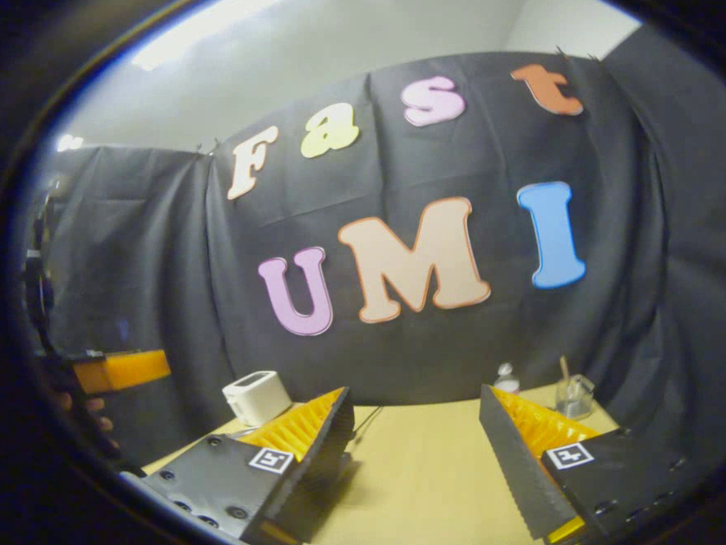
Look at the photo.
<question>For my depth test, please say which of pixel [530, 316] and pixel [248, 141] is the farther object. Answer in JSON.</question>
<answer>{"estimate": "pixel [248, 141]"}</answer>
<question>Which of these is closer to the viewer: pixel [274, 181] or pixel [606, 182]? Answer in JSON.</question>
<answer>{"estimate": "pixel [606, 182]"}</answer>
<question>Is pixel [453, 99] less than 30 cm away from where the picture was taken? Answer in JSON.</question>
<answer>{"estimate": false}</answer>
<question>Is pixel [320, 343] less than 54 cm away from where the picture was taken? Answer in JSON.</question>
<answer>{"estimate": false}</answer>
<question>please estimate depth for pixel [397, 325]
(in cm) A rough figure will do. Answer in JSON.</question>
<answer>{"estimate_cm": 73}</answer>
